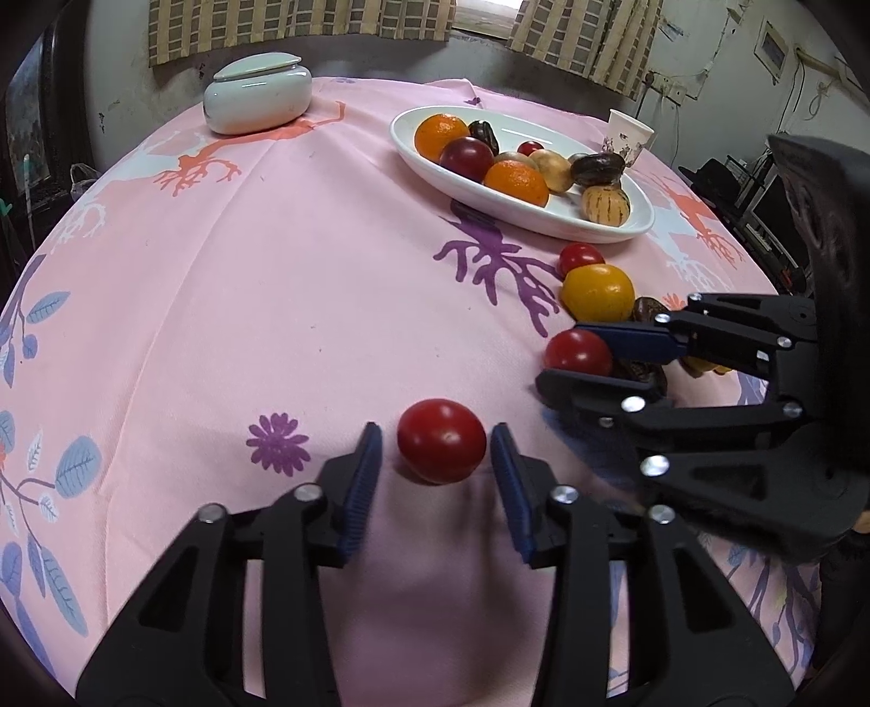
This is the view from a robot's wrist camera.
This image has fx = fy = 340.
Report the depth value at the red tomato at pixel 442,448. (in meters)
0.106 meters.
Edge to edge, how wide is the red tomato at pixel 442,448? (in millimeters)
31 millimeters.
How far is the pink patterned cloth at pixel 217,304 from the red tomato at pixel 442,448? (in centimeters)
13.1 centimeters.
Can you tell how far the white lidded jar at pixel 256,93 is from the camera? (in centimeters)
24.1 centimeters.
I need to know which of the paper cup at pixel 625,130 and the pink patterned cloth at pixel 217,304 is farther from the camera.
The paper cup.
